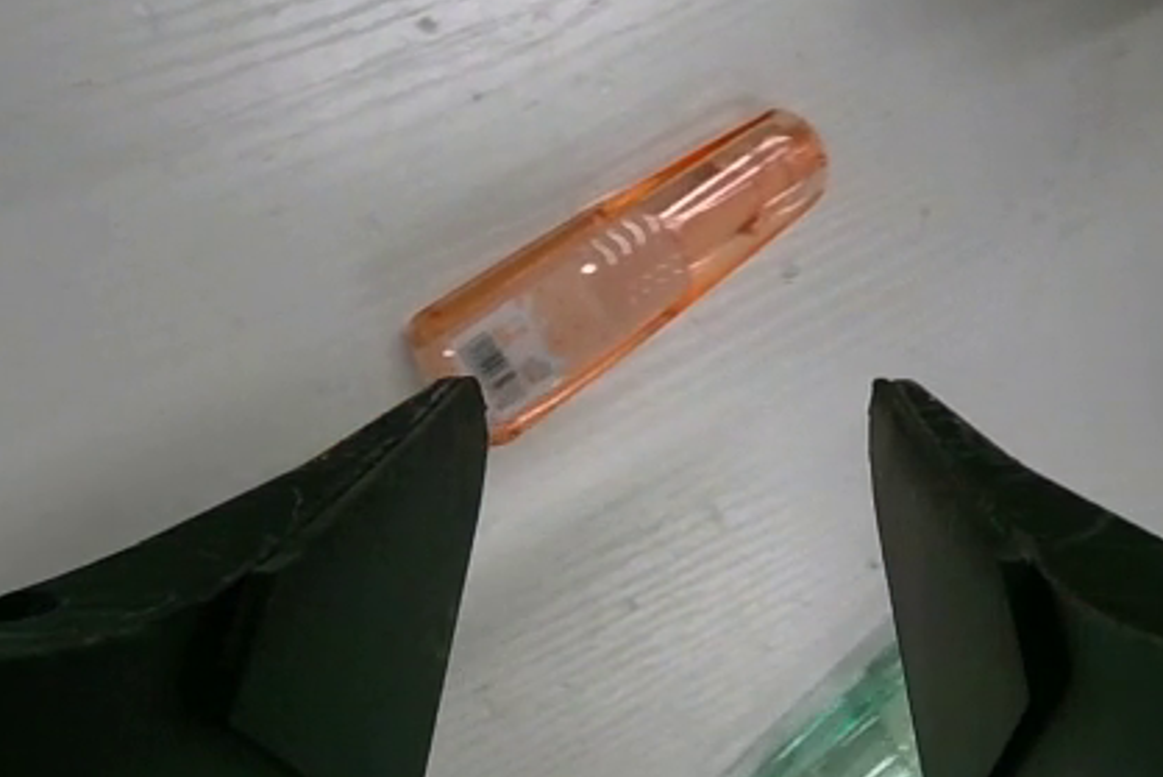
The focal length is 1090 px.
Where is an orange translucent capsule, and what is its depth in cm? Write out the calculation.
Position in the image: (621, 277)
Edges: (584, 207), (664, 328)
Span in pixels = √((664 - 584)² + (328 - 207)²) = 145 px
True span ≈ 2.6 cm
Distance from the camera = focal length · true span / span in pixels = 1090 · 2.6 / 145 = 19.5 cm
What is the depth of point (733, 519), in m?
0.215
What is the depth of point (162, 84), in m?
0.178
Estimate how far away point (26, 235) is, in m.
0.172
